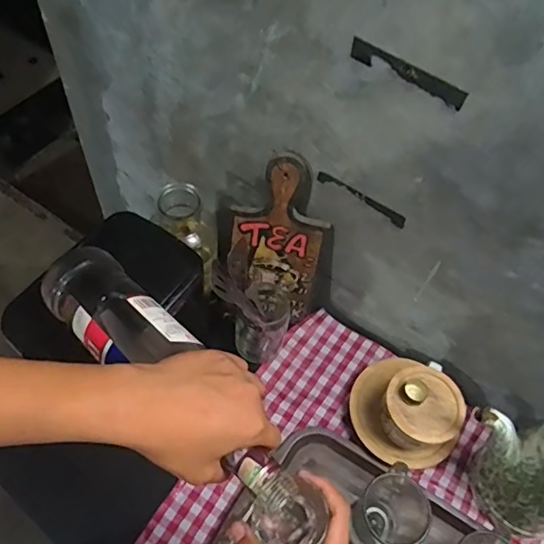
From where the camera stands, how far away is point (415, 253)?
2.153 ft

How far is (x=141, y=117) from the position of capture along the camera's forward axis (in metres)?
0.847

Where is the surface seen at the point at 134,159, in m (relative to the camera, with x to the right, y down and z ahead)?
(-0.255, -0.208, 0.951)

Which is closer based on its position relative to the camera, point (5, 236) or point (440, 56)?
point (440, 56)

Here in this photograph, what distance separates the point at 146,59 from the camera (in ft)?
2.313

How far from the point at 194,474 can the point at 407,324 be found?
0.483 m

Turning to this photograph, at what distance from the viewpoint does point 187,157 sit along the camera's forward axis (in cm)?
83.4

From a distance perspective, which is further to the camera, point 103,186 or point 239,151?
point 103,186

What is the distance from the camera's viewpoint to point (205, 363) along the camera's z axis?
38.2 centimetres

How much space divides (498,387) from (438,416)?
0.142 m

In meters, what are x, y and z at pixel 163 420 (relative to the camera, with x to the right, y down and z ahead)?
(-0.073, 0.100, 0.345)

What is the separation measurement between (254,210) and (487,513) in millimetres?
513

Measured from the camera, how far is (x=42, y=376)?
0.332 metres

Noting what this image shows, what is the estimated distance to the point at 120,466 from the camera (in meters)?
0.738

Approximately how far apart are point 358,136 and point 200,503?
50.8 centimetres

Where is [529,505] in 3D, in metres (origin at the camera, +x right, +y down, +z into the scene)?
(0.311, 0.282, 0.621)

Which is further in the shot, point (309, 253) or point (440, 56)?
point (309, 253)

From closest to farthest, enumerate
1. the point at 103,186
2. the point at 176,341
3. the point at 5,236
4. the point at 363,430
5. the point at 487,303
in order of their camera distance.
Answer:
the point at 176,341 → the point at 487,303 → the point at 363,430 → the point at 103,186 → the point at 5,236

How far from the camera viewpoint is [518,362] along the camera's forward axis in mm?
686

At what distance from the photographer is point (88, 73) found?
2.727ft

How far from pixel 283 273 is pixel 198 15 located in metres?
0.360

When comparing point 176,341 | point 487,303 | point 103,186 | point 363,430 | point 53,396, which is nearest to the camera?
point 53,396

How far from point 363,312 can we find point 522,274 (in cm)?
28.0
